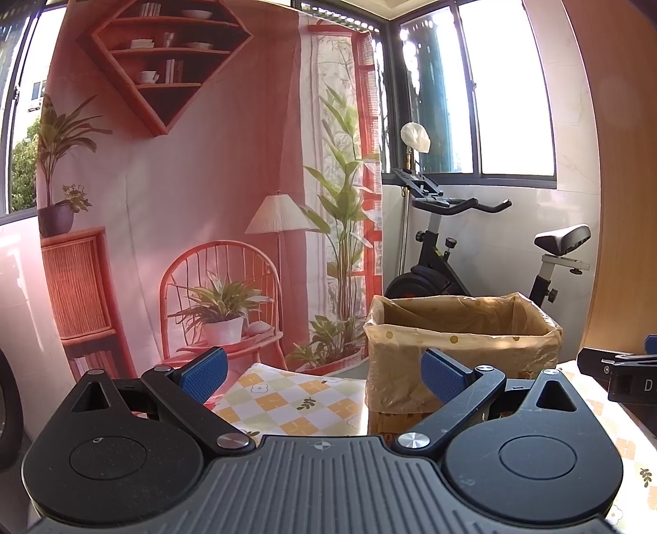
Prompt: Tell me the distance from the viewpoint to the counter located at x=296, y=399. [centimetres]
Response: 62.6

Prompt: Along the viewing direction, how far away is point x=145, y=92, in centimetres?
Response: 62.3

Prompt: Which is the far one, point x=462, y=86 or point x=267, y=38?
Response: point x=462, y=86

Prompt: What's the range from the camera to point x=263, y=175, in centimetres?
Response: 87.5

Prompt: Can you measure the counter located at x=296, y=399 to point x=263, y=175, in centimetres?
Response: 63.5

Prompt: Where along the depth axis is point x=294, y=18, counting from the camera, in centimetres?
Response: 80.1

